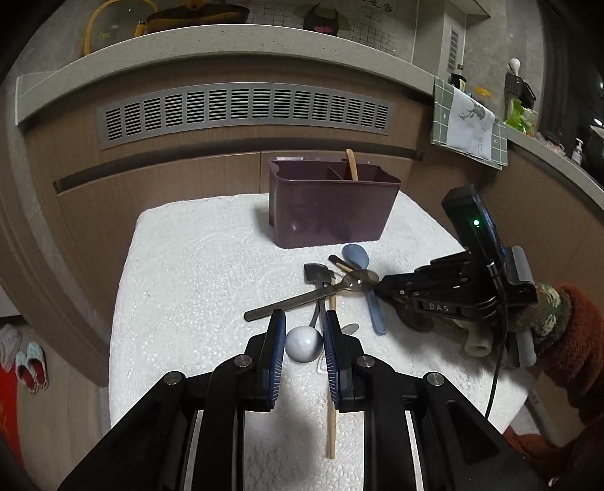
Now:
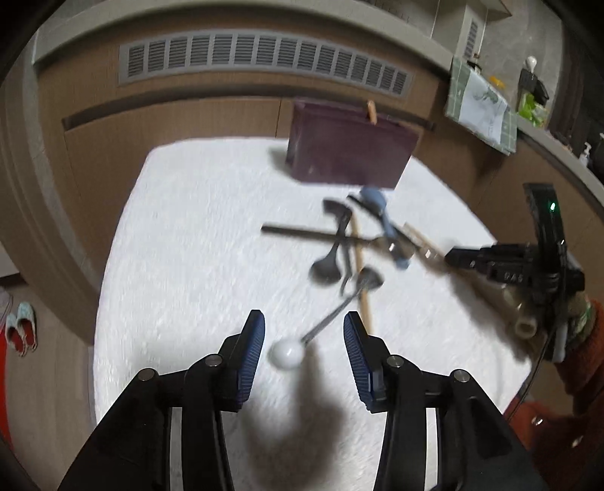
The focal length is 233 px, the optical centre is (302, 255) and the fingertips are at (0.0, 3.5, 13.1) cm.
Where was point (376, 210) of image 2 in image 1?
[358, 269]
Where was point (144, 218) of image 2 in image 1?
[138, 297]
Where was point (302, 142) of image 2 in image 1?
[279, 209]
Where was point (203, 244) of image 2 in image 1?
[192, 326]
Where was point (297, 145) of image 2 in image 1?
[275, 212]
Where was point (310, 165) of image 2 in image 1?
[290, 230]
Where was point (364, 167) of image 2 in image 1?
[345, 224]
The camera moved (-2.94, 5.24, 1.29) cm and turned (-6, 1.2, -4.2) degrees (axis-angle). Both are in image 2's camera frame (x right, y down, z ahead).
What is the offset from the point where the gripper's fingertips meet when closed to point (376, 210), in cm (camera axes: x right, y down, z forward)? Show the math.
Match in image 1: (358, 269)
Lens distortion: too large to triangulate
Estimated depth ≈ 28.6 cm
Right of the camera ≈ 9.6 cm
Down from the camera ≈ -5.8 cm
From the fingertips = (right, down, depth) − fingertips = (9.6, -5.8, 28.6) − (0.0, 3.5, 13.1) = (9.6, -9.3, 15.5) cm
If I closed now, would that point be between the fingertips? no
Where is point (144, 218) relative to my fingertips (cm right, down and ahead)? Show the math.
Match in image 1: (138, 297)
Lens distortion: too large to triangulate
Estimated depth ≈ 20.9 cm
Right of the camera ≈ -17.4 cm
Down from the camera ≈ -4.0 cm
From the fingertips = (right, down, depth) − fingertips = (-17.4, -4.0, 20.9) − (0.0, 3.5, 13.1) = (-17.4, -7.5, 7.8) cm
If I closed now, would that point be between the fingertips? no
